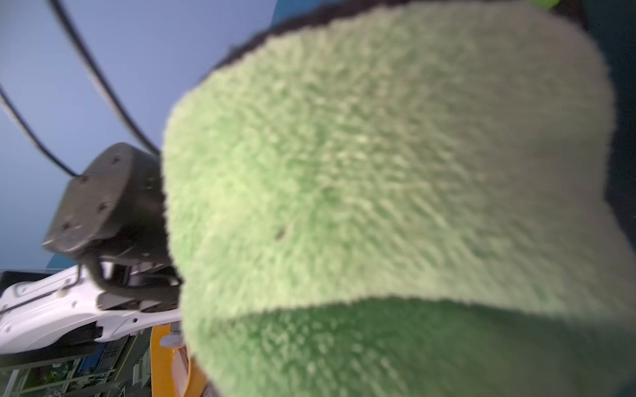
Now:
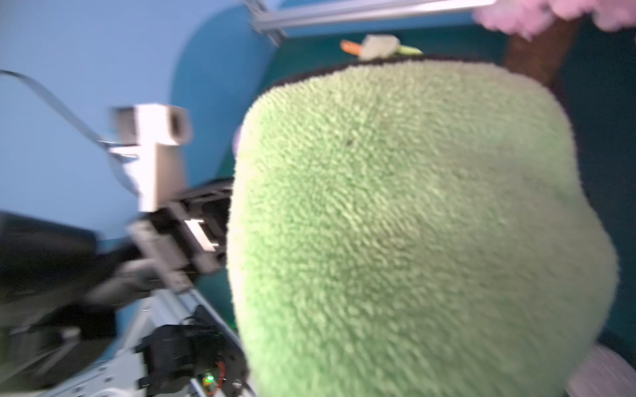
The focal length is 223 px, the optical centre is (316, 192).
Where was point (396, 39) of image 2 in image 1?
out of view
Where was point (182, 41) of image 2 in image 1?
out of view
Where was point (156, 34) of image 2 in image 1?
out of view
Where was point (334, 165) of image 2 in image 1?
moved
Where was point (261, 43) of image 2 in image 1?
out of view
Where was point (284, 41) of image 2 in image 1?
out of view
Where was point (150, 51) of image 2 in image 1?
out of view
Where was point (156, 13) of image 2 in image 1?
out of view
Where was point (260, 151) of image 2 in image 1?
moved
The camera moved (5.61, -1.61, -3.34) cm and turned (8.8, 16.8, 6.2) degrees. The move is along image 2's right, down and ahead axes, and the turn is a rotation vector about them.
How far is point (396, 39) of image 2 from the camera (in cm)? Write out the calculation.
In image 1: out of view, so can't triangulate
Estimated depth ≈ 49.6 cm
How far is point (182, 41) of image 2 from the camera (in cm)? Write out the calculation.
In image 1: out of view, so can't triangulate
Estimated depth ≈ 57.8 cm
